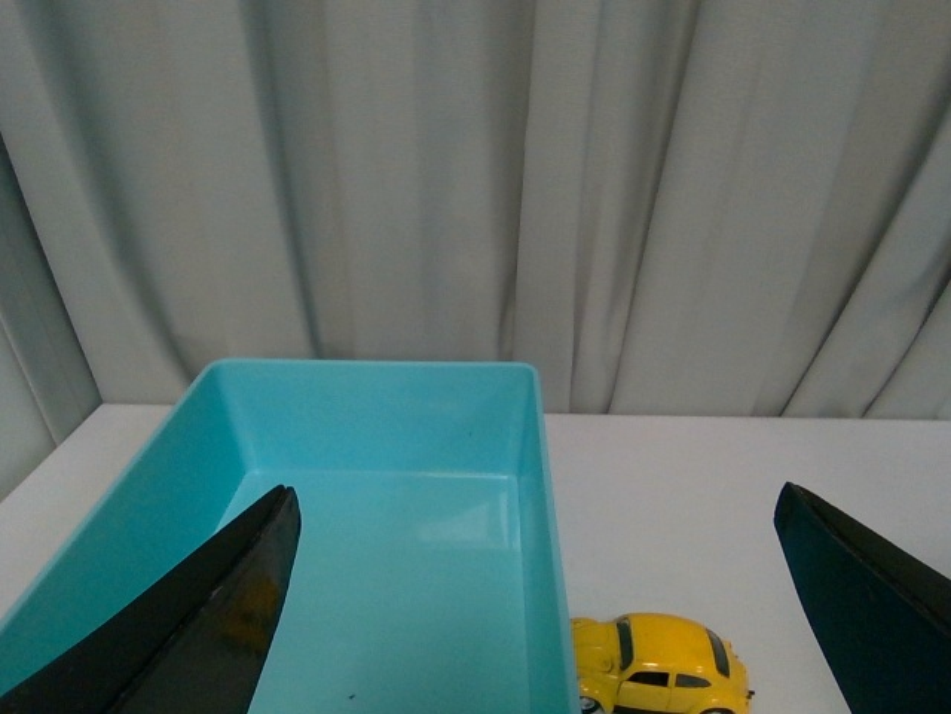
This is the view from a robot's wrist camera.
Question: Relative to the claw's center line in the wrist camera, how far up or down is the yellow beetle toy at (661, 665) (m)?
Answer: down 0.212

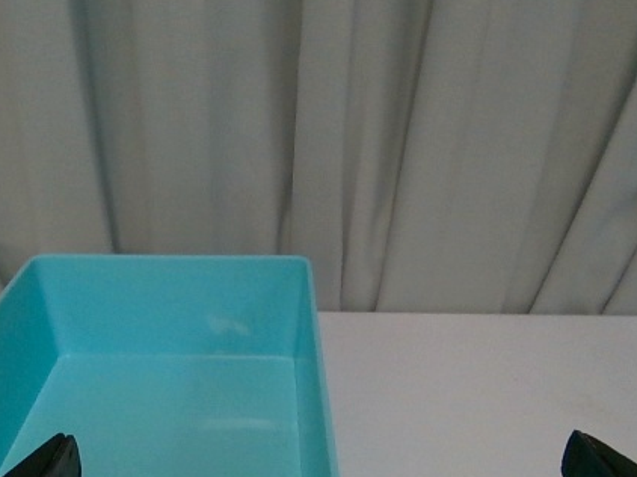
Question: Relative to the claw's center line in the wrist camera, how far up or down is the turquoise bin at (323, 440) (m)?
Answer: down 0.156

